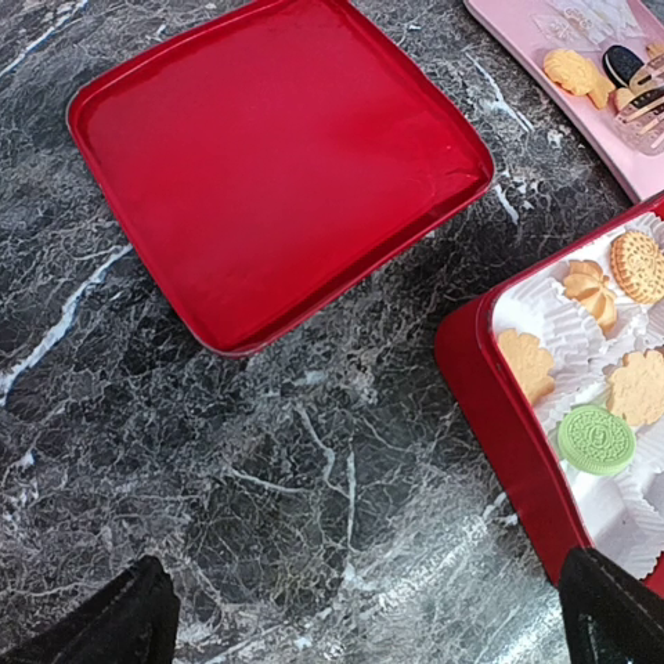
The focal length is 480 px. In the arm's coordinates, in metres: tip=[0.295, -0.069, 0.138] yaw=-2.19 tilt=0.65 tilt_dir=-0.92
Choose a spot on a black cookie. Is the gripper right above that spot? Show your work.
Black cookie: at (621, 62)
Where the gripper would land: (310, 502)
Offset right in the picture ≈ 0.239 m
Offset up in the picture ≈ 0.303 m
Picture right, in the arm's axes = (cos(yaw), sin(yaw)) = (cos(-2.19), sin(-2.19)) = (-0.580, -0.814)
Picture up, in the arm's axes = (-sin(yaw), cos(yaw)) = (0.814, -0.580)
Move = offset right × picture right + offset up × picture up = 0.239 × (-0.580, -0.814) + 0.303 × (0.814, -0.580) = (0.108, -0.370) m
New position = tip + move = (0.295, -0.069) + (0.108, -0.370) = (0.403, -0.439) m
Length of the move = √(0.108² + (-0.370)²) = 0.385 m
Lined up (within 0.02 m)? 0.385 ≥ 0.02, so no
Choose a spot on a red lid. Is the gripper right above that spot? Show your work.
Red lid: at (274, 151)
Where the gripper would land: (310, 502)
Offset right in the picture ≈ -0.020 m
Offset up in the picture ≈ 0.178 m
Picture right, in the arm's axes = (cos(yaw), sin(yaw)) = (cos(-2.19), sin(-2.19)) = (-0.580, -0.814)
Picture up, in the arm's axes = (-sin(yaw), cos(yaw)) = (0.814, -0.580)
Move = offset right × picture right + offset up × picture up = -0.020 × (-0.580, -0.814) + 0.178 × (0.814, -0.580) = (0.156, -0.087) m
New position = tip + move = (0.295, -0.069) + (0.156, -0.087) = (0.451, -0.156) m
Length of the move = √(0.156² + (-0.087)²) = 0.179 m
Lined up (within 0.02 m)? 0.179 ≥ 0.02, so no
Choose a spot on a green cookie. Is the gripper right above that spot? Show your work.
Green cookie: at (596, 441)
Where the gripper would land: (310, 502)
Offset right in the picture ≈ 0.146 m
Offset up in the picture ≈ 0.021 m
Picture right, in the arm's axes = (cos(yaw), sin(yaw)) = (cos(-2.19), sin(-2.19)) = (-0.580, -0.814)
Picture up, in the arm's axes = (-sin(yaw), cos(yaw)) = (0.814, -0.580)
Move = offset right × picture right + offset up × picture up = 0.146 × (-0.580, -0.814) + 0.021 × (0.814, -0.580) = (-0.068, -0.131) m
New position = tip + move = (0.295, -0.069) + (-0.068, -0.131) = (0.227, -0.200) m
Length of the move = √((-0.068)² + (-0.131)²) = 0.148 m
Lined up (within 0.02 m)? 0.148 ≥ 0.02, so no
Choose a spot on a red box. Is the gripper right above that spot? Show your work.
Red box: at (498, 411)
Where the gripper would land: (310, 502)
Offset right in the picture ≈ 0.078 m
Offset up in the picture ≈ 0.041 m
Picture right, in the arm's axes = (cos(yaw), sin(yaw)) = (cos(-2.19), sin(-2.19)) = (-0.580, -0.814)
Picture up, in the arm's axes = (-sin(yaw), cos(yaw)) = (0.814, -0.580)
Move = offset right × picture right + offset up × picture up = 0.078 × (-0.580, -0.814) + 0.041 × (0.814, -0.580) = (-0.012, -0.087) m
New position = tip + move = (0.295, -0.069) + (-0.012, -0.087) = (0.283, -0.156) m
Length of the move = √((-0.012)² + (-0.087)²) = 0.088 m
Lined up (within 0.02 m)? 0.088 ≥ 0.02, so no
